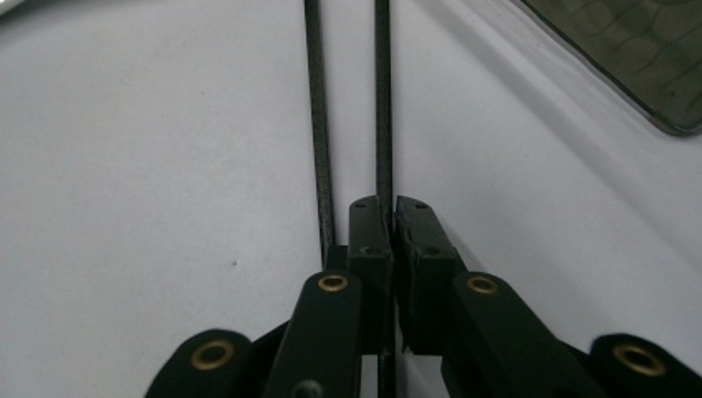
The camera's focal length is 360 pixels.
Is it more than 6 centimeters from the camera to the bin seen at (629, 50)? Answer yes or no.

Yes

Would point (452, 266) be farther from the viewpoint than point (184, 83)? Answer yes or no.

No

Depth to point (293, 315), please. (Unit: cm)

6.1

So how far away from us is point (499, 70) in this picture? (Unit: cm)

13.1

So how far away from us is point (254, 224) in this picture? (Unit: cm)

11.2

